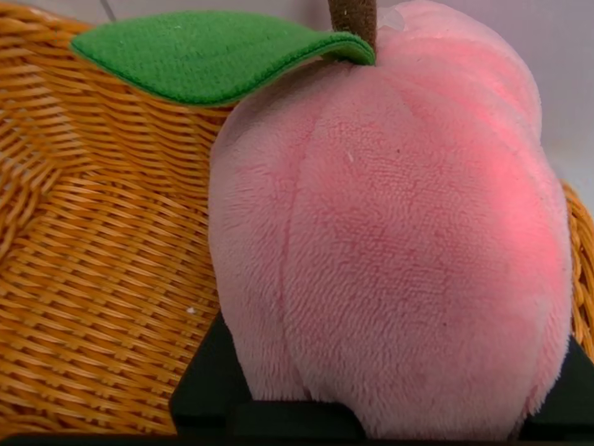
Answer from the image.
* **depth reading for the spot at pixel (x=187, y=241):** 0.224 m
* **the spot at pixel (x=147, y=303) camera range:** 0.212 m
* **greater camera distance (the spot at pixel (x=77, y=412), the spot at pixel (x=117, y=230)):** The spot at pixel (x=117, y=230)
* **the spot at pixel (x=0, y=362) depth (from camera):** 0.201 m
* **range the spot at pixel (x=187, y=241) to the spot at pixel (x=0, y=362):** 0.099 m
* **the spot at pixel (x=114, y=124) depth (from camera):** 0.204 m
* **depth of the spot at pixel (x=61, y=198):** 0.232 m
